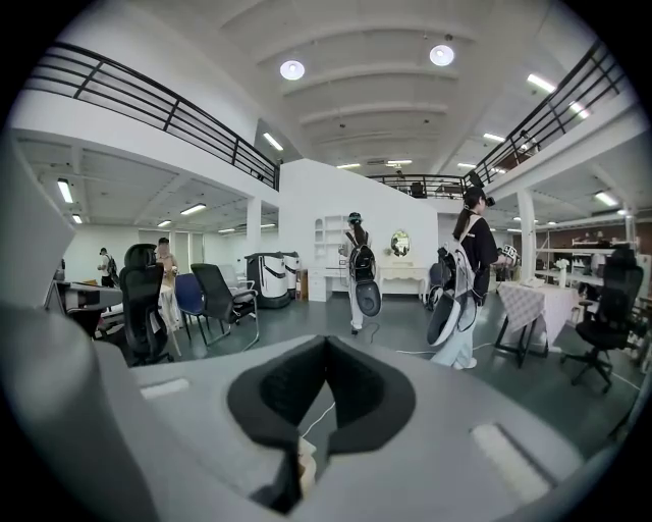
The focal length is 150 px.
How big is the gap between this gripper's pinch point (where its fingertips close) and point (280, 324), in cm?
235.3

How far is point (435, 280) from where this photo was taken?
9.369 feet

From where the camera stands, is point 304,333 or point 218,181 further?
point 218,181

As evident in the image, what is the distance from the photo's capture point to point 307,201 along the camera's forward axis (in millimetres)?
3796

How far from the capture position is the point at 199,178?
6.678ft

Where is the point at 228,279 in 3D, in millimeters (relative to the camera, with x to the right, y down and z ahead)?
(-1621, 351, 2291)

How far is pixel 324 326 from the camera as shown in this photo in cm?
212.3

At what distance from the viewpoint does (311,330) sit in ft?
6.594

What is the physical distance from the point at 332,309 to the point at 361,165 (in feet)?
24.180

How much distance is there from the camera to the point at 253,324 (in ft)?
6.870

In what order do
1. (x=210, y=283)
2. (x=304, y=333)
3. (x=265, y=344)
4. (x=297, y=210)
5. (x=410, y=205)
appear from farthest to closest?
(x=297, y=210)
(x=410, y=205)
(x=304, y=333)
(x=265, y=344)
(x=210, y=283)

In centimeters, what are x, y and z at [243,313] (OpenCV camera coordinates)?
(-89.1, 59.3, 149.7)

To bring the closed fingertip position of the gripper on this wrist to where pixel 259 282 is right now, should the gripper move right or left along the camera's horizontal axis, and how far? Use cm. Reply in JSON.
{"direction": "left", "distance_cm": 125.3}

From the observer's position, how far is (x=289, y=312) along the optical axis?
2635 mm

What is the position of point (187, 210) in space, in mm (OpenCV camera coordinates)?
(-3711, -1292, 3195)

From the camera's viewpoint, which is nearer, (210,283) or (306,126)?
(210,283)

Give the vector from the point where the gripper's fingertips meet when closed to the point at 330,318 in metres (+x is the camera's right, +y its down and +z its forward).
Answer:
(0.073, 0.920, 2.293)

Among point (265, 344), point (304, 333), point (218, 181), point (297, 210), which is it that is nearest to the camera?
point (265, 344)

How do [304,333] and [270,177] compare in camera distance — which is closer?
[304,333]

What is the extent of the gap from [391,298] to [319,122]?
657.7 cm

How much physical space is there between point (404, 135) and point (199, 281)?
8038 mm

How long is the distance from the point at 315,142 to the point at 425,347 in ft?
25.640

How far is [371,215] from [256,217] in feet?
8.705

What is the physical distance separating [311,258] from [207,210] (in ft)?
12.855

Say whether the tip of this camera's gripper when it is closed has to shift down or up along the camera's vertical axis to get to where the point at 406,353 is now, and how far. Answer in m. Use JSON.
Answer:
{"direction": "down", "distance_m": 0.962}

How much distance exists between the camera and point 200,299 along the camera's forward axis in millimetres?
1715

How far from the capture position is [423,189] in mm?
4679
